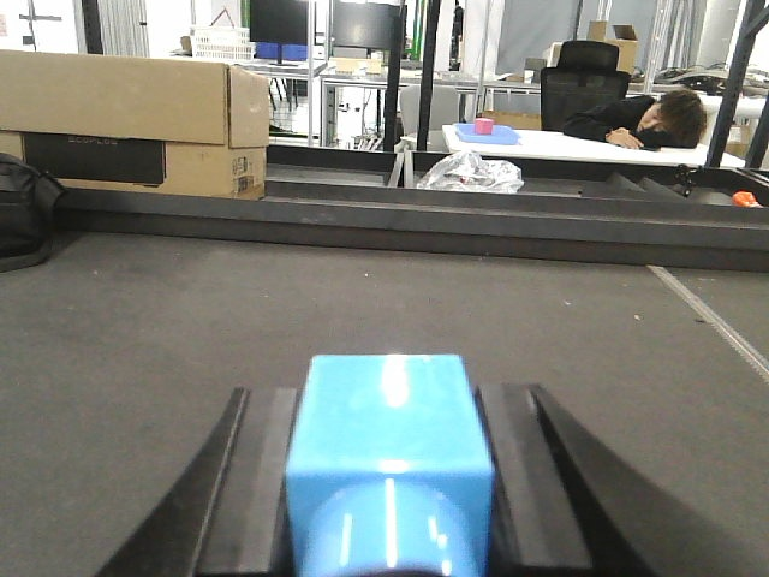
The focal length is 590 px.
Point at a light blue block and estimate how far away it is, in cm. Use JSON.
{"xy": [387, 445], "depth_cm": 8.8}
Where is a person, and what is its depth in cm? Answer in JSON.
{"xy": [630, 114], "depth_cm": 226.6}
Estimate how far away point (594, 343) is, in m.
0.740
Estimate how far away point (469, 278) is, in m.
0.900
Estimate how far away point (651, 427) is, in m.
0.588
